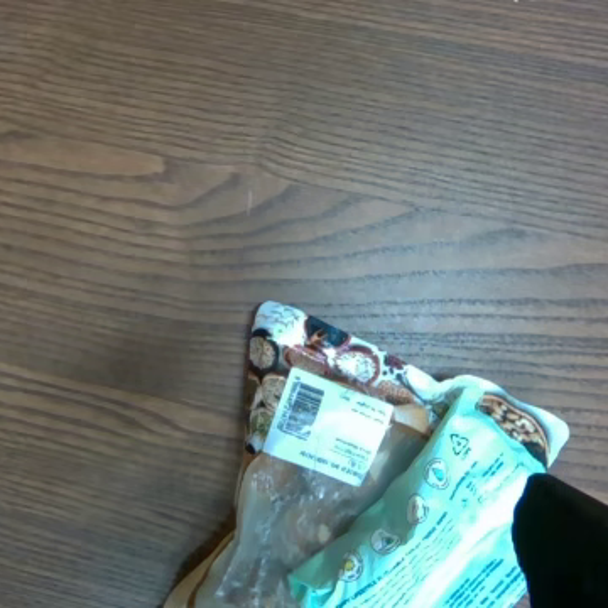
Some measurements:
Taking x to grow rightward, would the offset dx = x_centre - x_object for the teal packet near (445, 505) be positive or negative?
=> negative
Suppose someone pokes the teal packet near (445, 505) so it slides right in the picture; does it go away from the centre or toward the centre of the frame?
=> away from the centre
